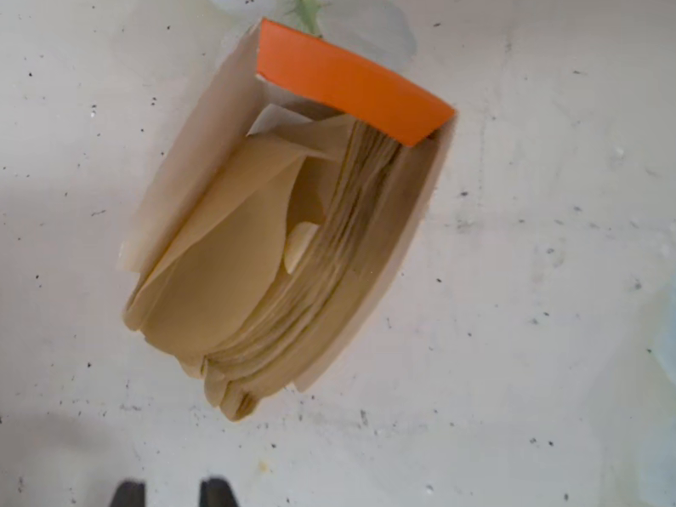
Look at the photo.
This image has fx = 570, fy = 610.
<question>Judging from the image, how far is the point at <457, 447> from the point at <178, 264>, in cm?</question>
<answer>14.0 cm.</answer>
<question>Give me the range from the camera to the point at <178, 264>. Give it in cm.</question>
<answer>18.7 cm.</answer>
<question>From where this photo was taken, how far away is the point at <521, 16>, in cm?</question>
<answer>27.0 cm.</answer>
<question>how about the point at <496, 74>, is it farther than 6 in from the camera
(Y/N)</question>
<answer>Y.</answer>
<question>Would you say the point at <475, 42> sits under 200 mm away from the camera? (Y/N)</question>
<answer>N.</answer>
